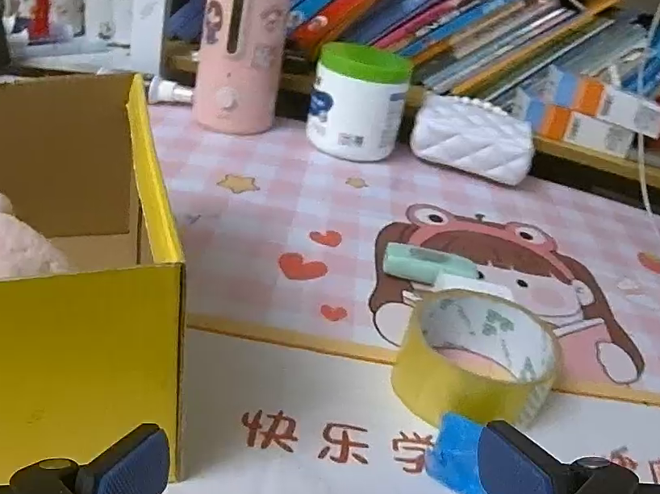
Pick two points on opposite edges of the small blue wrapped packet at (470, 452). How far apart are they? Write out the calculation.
Real size ≈ 3.4 cm
Opposite edges: (453, 491), (482, 426)
Apparent size = √((482 - 453)² + (491 - 426)²) = 71 px
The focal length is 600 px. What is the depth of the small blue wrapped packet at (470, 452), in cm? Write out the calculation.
Depth = focal length · real size / apparent size = 600 · 3.4 / 71 = 28.7 cm
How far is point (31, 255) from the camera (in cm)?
23.1
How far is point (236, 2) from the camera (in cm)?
50.2
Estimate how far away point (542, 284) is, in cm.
45.6
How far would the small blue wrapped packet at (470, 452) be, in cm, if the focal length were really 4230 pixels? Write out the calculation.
Depth = focal length · real size / apparent size = 4230 · 3.4 / 71 = 202.6 cm
